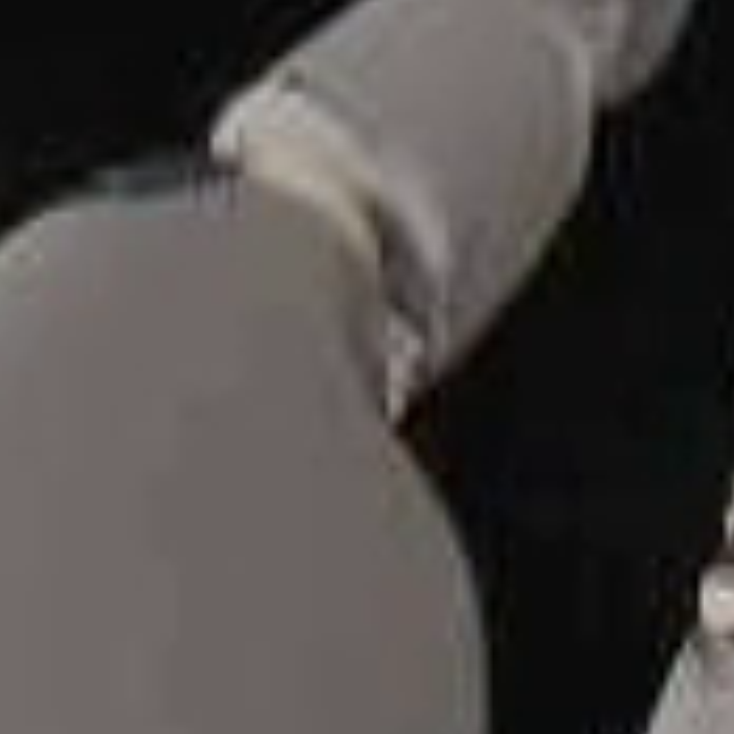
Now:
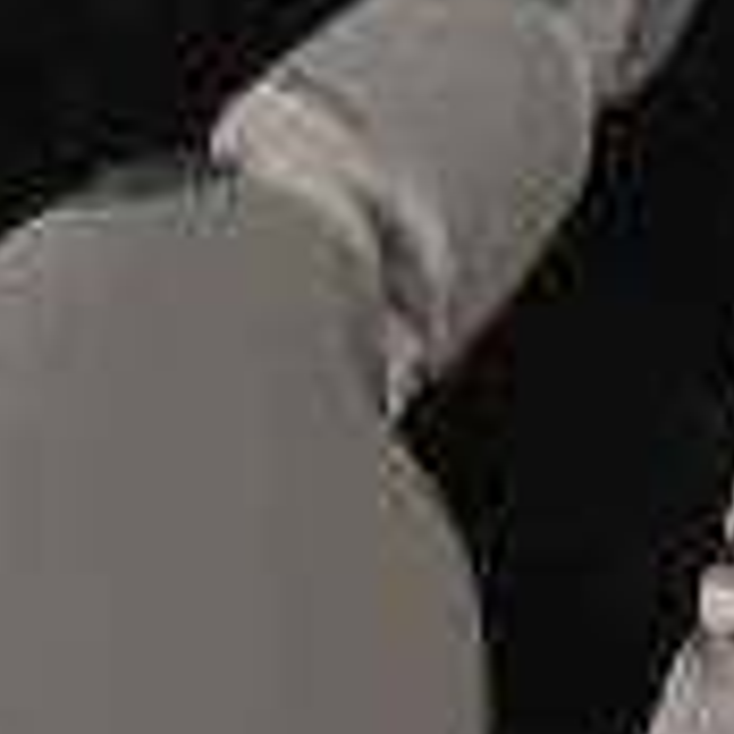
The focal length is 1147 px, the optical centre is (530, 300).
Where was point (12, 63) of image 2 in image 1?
out of view
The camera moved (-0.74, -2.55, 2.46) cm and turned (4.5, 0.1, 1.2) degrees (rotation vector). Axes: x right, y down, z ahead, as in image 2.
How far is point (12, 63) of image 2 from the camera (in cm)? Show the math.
Match in image 1: out of view, so can't triangulate
Depth by eye: about 73.9 cm
